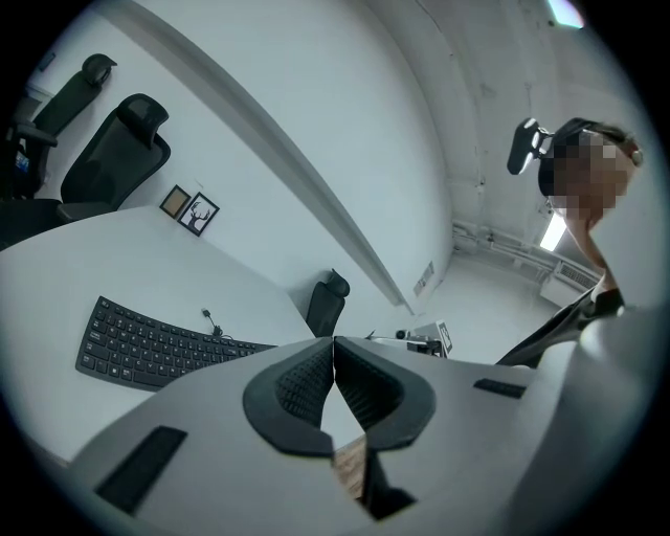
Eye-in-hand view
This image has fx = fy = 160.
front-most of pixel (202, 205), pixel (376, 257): Pixel (202, 205)
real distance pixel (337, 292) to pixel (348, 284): 0.14 metres
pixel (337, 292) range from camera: 1.30 metres
